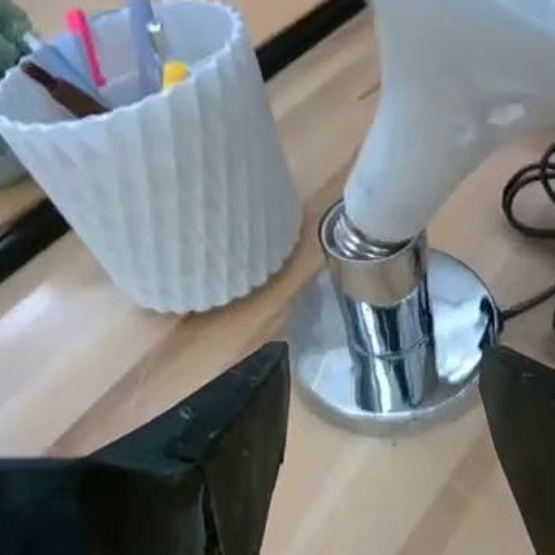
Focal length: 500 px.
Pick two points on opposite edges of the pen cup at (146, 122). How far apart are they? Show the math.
Physical size ≈ 15.6 cm
Edge pixels: (93, 29), (245, 292)
Size in pixels = √((245 - 93)² + (292 - 29)²) = 304 px
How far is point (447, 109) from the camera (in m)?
0.125
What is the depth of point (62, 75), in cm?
23.2
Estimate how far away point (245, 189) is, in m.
0.235
